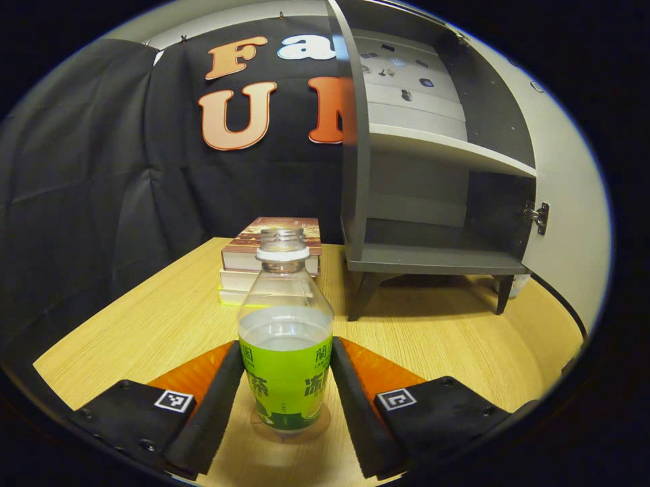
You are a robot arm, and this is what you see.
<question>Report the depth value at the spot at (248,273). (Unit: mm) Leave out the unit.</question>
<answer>364</answer>
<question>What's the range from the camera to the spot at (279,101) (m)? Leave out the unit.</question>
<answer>0.584</answer>
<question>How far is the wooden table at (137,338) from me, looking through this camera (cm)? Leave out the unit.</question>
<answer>22.7</answer>
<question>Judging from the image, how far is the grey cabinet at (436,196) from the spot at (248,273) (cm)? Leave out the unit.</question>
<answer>50.5</answer>
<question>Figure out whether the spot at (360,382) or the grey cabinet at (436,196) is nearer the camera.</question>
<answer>spot at (360,382)</answer>
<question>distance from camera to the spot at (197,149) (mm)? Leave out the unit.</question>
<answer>672</answer>
